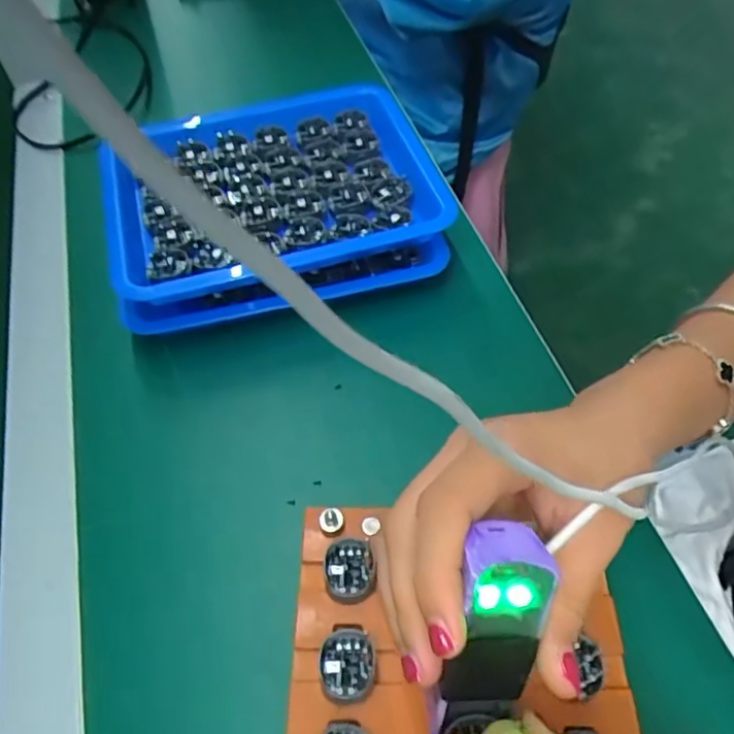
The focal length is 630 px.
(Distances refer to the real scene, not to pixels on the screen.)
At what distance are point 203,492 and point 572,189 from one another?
131.4 centimetres

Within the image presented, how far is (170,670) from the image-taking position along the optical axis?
0.30 m

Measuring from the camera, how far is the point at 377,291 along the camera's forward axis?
1.358 feet

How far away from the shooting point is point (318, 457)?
0.36 metres

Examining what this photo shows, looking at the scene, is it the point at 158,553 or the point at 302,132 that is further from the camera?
the point at 302,132

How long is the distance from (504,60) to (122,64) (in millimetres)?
470

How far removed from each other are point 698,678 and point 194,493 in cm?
26.7

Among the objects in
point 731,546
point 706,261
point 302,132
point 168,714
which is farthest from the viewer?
point 706,261

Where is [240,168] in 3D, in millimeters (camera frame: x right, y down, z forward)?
(-90, -142, 450)

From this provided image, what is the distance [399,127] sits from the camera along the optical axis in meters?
0.47

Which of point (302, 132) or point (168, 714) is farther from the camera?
point (302, 132)

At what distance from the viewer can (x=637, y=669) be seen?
284mm

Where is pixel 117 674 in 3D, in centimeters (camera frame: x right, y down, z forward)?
(-11.7, 14.4, 29.5)

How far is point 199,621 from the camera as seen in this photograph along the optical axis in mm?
312

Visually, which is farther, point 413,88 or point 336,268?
point 413,88

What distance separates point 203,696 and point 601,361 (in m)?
1.28

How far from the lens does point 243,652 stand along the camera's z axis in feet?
0.99

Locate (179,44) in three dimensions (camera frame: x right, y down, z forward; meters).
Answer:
(-0.249, -0.428, 0.839)

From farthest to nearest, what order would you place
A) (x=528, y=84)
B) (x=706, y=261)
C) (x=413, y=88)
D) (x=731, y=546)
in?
(x=706, y=261), (x=528, y=84), (x=413, y=88), (x=731, y=546)

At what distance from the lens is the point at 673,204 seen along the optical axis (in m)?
1.52

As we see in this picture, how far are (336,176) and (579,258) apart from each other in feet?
3.70

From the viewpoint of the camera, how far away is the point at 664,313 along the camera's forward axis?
4.802 feet

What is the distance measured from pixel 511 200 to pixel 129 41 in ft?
2.94
